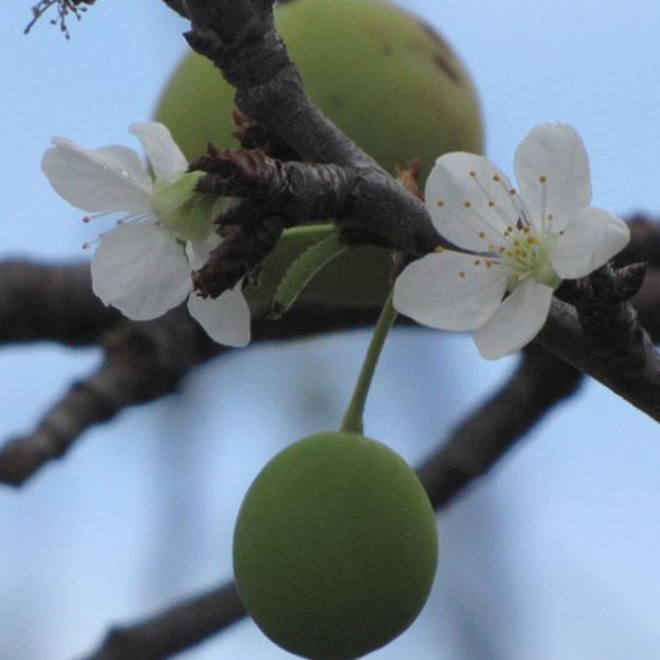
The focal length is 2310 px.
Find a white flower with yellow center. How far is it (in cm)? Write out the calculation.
Pixel: (508, 241)
Edges: (435, 324), (584, 147)
Size in the image = √((584 - 435)² + (324 - 147)²) = 231 px
Real size ≈ 2.0 cm
Depth = focal length · real size / size in the image = 2310 · 2.0 / 231 = 20.0 cm
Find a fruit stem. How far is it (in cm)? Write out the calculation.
Pixel: (369, 369)
Edges: (349, 432), (393, 291)
Size in the image = √((393 - 349)² + (432 - 291)²) = 148 px
Real size ≈ 1.4 cm
Depth = focal length · real size / size in the image = 2310 · 1.4 / 148 = 21.9 cm
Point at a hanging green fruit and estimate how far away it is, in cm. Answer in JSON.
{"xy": [335, 546], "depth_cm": 20.9}
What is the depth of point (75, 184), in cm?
21.0
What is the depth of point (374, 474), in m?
0.212
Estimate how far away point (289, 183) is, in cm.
18.3
